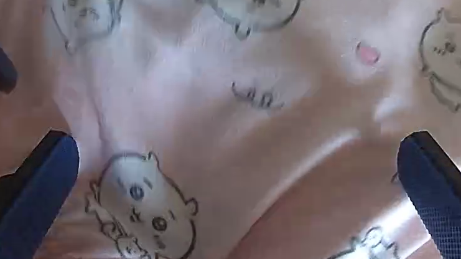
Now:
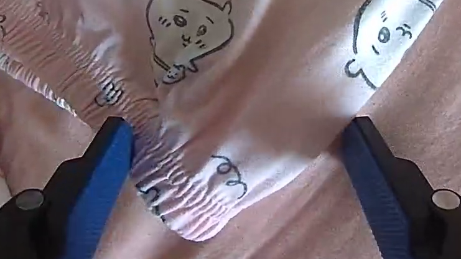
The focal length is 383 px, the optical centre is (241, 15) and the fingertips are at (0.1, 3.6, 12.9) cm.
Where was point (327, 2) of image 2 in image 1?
[293, 245]
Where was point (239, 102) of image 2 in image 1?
out of view
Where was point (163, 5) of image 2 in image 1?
[128, 169]
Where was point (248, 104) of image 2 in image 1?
out of view
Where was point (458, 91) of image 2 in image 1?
out of view
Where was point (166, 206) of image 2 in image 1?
out of view
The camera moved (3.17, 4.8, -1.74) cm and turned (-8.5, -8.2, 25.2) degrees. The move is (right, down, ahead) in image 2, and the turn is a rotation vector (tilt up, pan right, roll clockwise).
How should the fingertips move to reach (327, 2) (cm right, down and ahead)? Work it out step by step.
In image 1: (293, 245)
Lens distortion: too large to triangulate
Estimated depth ≈ 12.1 cm
Right of the camera = (x - centre x) × depth / focal length = (327 - 241) × 12.1 / 383 = 2.7 cm
Down from the camera = (y - centre y) × depth / focal length = (2 - 15) × 12.1 / 383 = -0.4 cm
Offset = (right, down, depth) - fingertips = (2.7, -0.4, 12.1) - (0.1, 3.6, 12.9) = (2.6, -4.0, -0.8) cm
Between the fingers? no
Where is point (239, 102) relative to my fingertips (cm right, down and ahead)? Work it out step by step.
In image 1: out of view, so can't triangulate
Estimated depth ≈ 12.0 cm
Right of the camera = (x - centre x) × depth / focal length = (239 - 241) × 12.0 / 383 = -0.1 cm
Down from the camera = (y - centre y) × depth / focal length = (102 - 15) × 12.0 / 383 = 2.7 cm
Offset = (right, down, depth) - fingertips = (-0.1, 2.7, 12.0) - (0.1, 3.6, 12.9) = (-0.2, -0.9, -0.9) cm
Between the fingers? maybe
